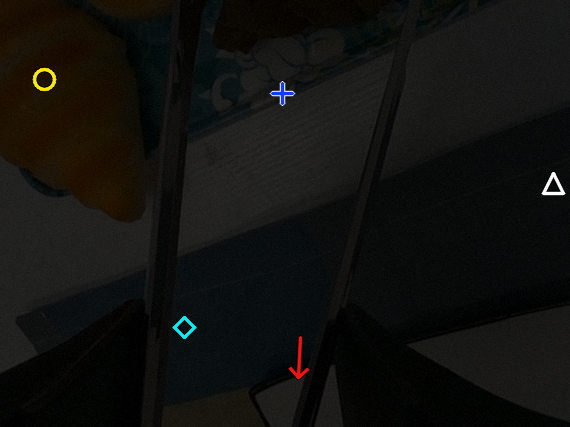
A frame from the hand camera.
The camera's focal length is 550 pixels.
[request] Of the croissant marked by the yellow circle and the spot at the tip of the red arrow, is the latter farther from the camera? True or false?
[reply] True.
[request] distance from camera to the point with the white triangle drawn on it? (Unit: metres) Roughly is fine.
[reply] 0.24
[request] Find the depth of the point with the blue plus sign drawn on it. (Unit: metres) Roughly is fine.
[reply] 0.26
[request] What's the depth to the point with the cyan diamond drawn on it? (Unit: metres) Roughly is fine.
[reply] 0.31
